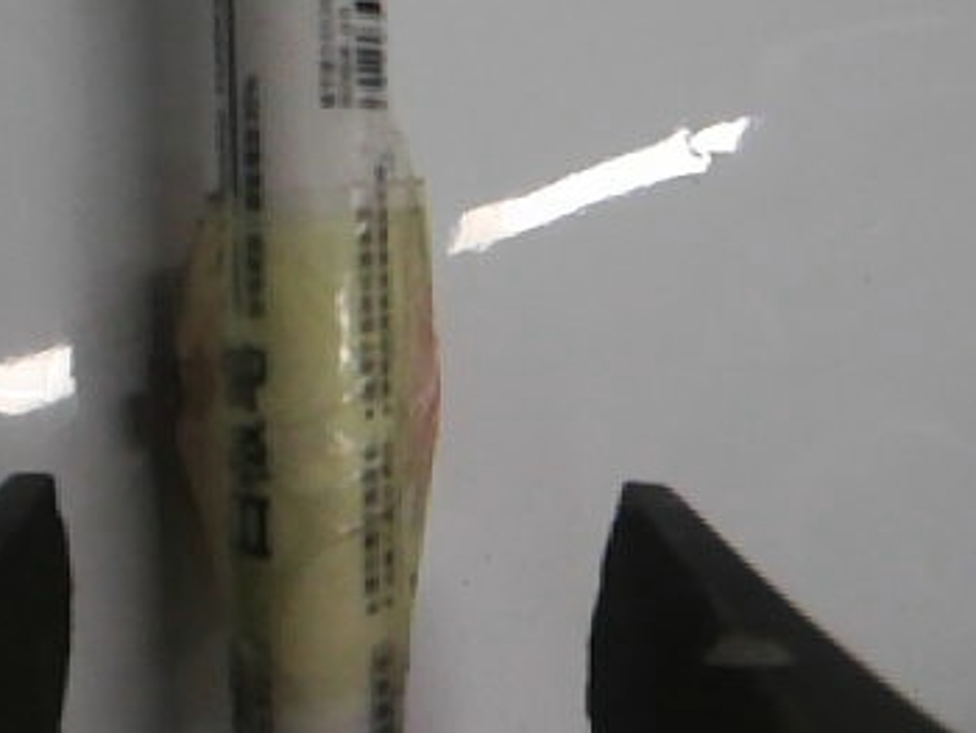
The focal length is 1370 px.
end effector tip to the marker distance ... 0.8 inches.
